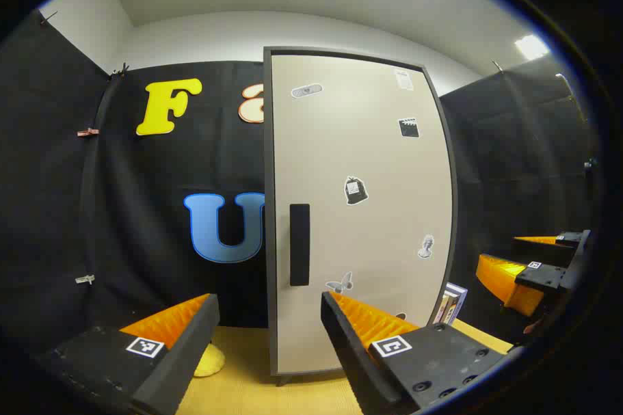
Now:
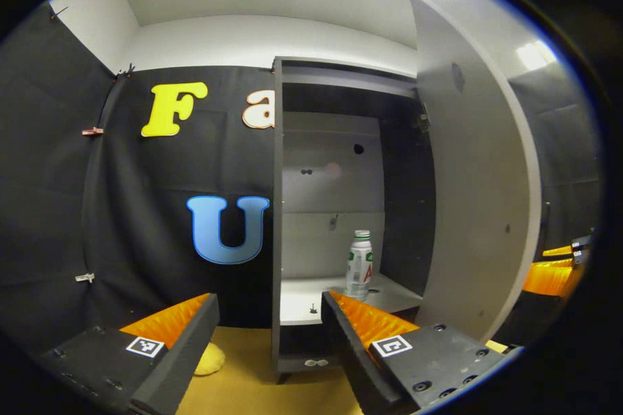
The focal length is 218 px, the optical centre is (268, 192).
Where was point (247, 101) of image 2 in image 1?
[243, 95]
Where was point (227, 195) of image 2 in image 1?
[225, 192]
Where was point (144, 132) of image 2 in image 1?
[139, 131]
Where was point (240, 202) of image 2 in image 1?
[238, 198]
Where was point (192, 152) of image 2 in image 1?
[188, 149]
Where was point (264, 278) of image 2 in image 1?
[262, 277]
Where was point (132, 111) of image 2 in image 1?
[127, 110]
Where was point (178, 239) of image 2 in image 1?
[176, 238]
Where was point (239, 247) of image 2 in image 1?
[238, 245]
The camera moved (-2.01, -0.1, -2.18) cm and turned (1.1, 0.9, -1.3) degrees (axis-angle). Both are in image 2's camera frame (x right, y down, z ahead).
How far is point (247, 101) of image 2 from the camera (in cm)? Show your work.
Same point in image 1: (243, 95)
Lens distortion: too large to triangulate
Depth by eye ≈ 91.7 cm
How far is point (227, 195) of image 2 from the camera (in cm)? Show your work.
Same point in image 1: (225, 192)
Lens distortion: small
Corrected for the turn = (225, 192) rotated by (-1.1, -0.9, 1.3) degrees = (221, 195)
Shift in x = 221 - 227 = -6 px, too small to triangulate
Depth by eye ≈ 86.7 cm
